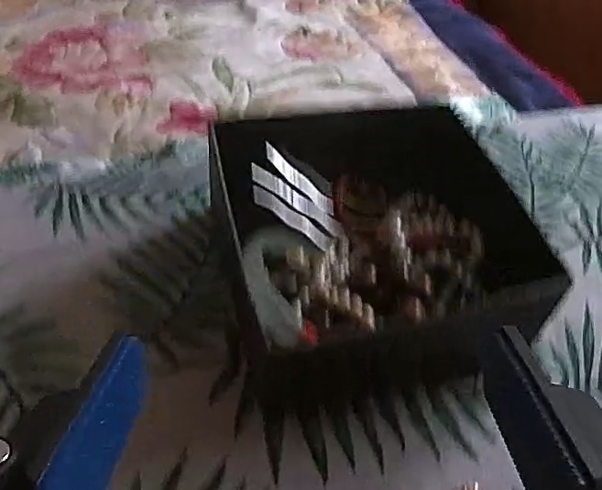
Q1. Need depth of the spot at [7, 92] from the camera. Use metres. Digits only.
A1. 0.833

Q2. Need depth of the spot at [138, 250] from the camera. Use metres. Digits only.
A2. 0.274

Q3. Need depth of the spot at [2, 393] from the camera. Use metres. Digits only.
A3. 0.212

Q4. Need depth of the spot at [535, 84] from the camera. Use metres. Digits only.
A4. 0.983

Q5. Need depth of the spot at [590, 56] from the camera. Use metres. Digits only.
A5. 1.411

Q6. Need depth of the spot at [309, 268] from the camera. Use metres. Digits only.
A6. 0.241

